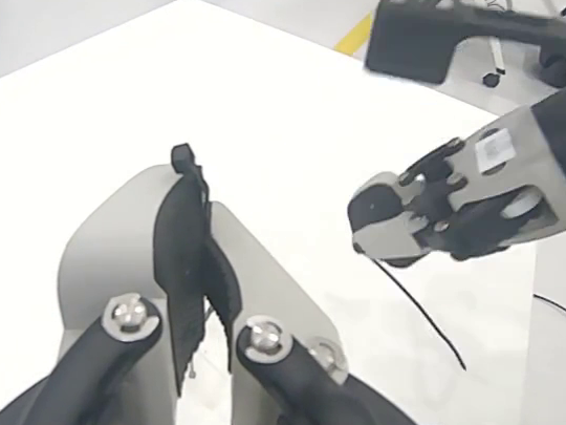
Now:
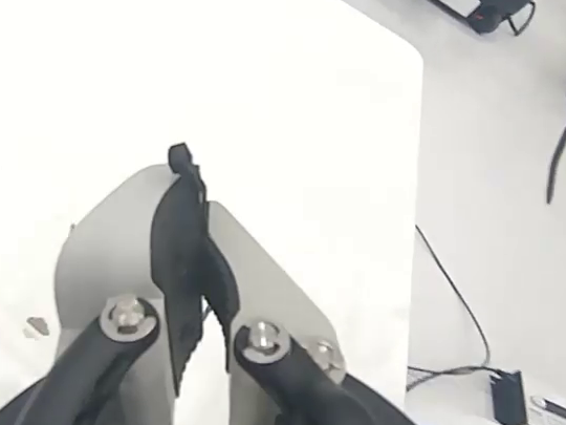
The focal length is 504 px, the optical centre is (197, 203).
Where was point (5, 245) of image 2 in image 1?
hidden
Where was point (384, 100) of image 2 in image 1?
hidden
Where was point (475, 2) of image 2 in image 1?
out of view
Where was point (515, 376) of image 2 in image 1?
out of view
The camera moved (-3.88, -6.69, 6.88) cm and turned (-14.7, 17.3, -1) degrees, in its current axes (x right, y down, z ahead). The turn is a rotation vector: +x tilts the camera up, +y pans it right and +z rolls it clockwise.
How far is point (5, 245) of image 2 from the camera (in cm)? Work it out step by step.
Match in image 1: hidden, so can't triangulate
Depth ≈ 30.1 cm
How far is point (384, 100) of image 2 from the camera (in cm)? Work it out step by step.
Match in image 1: hidden, so can't triangulate
Depth ≈ 55.9 cm
